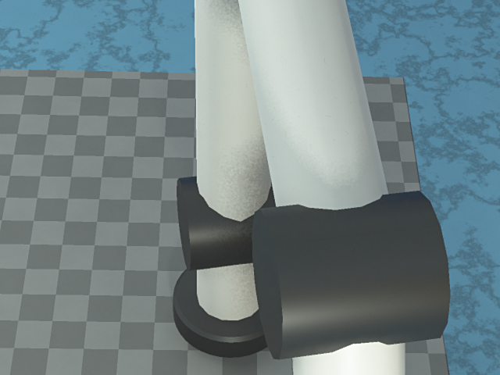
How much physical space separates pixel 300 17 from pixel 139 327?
0.621 metres

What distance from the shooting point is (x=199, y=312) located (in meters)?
1.316

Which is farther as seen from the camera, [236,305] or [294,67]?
[236,305]

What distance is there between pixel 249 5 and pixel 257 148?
1.107 feet

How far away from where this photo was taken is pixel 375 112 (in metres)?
1.606

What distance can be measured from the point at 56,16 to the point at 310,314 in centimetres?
225.4

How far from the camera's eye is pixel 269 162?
79.4 cm

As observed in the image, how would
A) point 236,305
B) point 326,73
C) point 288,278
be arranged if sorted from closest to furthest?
point 288,278 → point 326,73 → point 236,305

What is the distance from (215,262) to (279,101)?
455 millimetres

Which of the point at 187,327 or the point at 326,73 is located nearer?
the point at 326,73

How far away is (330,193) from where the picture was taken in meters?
0.754

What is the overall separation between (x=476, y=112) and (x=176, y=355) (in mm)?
1526

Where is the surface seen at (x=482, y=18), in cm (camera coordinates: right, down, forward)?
(55.9, -40.7, 292.6)

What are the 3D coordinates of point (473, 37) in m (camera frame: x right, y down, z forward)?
(0.526, -0.353, 2.871)

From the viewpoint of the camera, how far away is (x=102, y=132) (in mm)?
1560

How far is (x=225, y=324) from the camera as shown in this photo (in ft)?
4.282

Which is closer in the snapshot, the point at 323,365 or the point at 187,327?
the point at 323,365

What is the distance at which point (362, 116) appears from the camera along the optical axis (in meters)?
0.788

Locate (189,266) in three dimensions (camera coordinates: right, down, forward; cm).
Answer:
(-6.1, 7.9, 122.6)

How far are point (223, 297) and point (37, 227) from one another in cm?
28.3

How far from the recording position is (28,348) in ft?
4.321

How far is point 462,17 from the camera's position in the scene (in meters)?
2.925

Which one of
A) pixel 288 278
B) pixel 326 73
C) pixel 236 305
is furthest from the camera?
pixel 236 305
